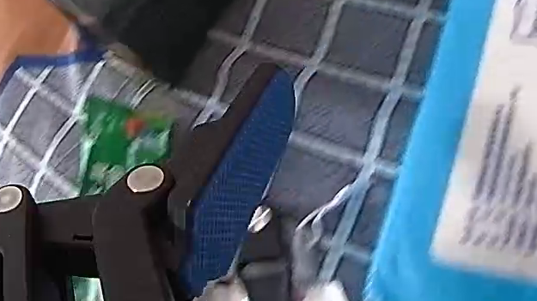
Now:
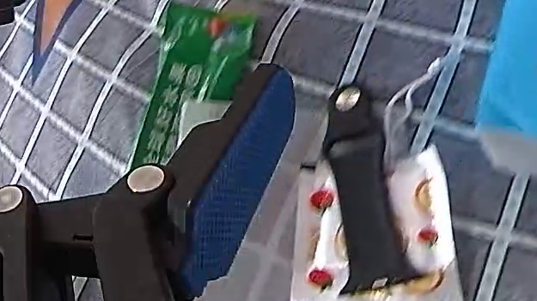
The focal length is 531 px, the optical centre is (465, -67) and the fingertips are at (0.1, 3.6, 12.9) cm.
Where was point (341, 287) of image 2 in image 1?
out of view
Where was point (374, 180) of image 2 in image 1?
out of view
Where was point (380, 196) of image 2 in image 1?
out of view
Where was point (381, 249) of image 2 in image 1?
out of view
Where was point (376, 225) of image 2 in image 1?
out of view
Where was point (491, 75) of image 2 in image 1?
[385, 236]
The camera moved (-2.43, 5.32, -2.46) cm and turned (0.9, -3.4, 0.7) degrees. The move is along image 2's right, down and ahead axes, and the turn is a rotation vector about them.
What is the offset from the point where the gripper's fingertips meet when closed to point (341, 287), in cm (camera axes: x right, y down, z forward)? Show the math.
Match in image 1: out of view, so can't triangulate
Estimated depth ≈ 15.8 cm
Right of the camera ≈ -4.5 cm
Down from the camera ≈ 12.9 cm
From the fingertips = (right, down, depth) - fingertips = (-4.5, 12.9, 15.8) - (0.1, 3.6, 12.9) = (-4.6, 9.3, 2.9) cm
Between the fingers? no
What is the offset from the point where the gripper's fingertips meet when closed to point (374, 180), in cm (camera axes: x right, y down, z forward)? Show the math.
Match in image 1: out of view, so can't triangulate
Estimated depth ≈ 18.4 cm
Right of the camera ≈ -3.5 cm
Down from the camera ≈ 9.4 cm
From the fingertips = (right, down, depth) - fingertips = (-3.5, 9.4, 18.4) - (0.1, 3.6, 12.9) = (-3.6, 5.8, 5.5) cm
Between the fingers? no
